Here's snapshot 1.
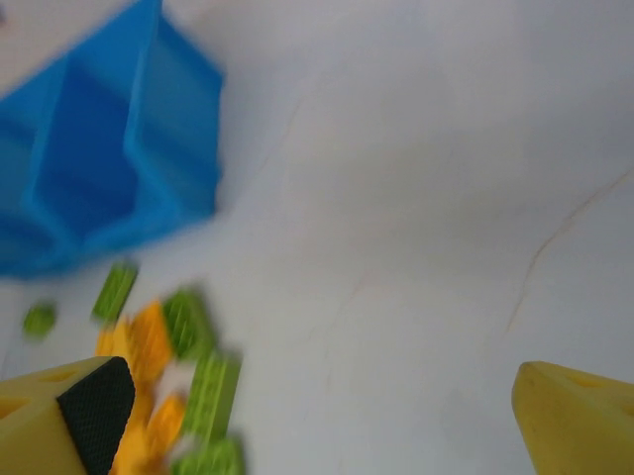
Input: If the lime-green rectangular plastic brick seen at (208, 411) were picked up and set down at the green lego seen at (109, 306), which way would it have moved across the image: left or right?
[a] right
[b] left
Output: b
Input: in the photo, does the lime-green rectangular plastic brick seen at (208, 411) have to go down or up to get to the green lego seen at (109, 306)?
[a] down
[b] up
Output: b
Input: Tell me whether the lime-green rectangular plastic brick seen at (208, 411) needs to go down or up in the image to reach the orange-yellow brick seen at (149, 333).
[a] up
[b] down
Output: a
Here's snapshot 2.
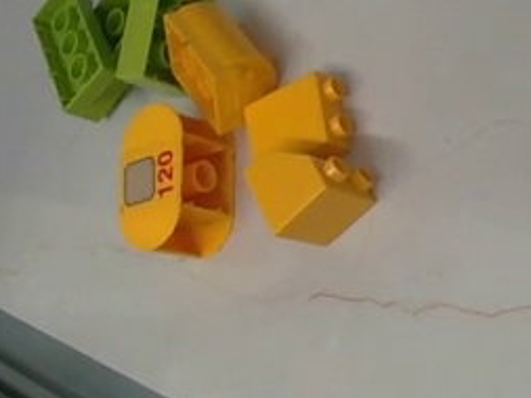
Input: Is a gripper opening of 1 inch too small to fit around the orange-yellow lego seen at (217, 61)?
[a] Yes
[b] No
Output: a
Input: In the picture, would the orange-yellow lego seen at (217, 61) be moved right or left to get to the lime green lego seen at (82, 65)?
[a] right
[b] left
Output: b
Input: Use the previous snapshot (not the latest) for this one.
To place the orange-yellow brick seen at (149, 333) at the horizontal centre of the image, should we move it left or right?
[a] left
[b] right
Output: b
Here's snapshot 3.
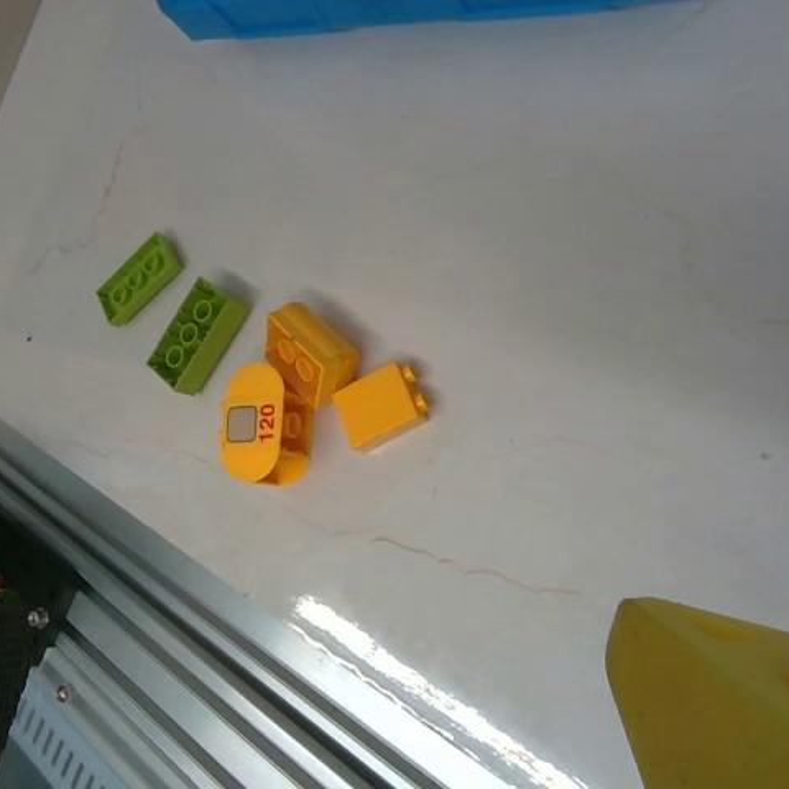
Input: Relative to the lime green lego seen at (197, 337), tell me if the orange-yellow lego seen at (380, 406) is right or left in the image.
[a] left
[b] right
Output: b
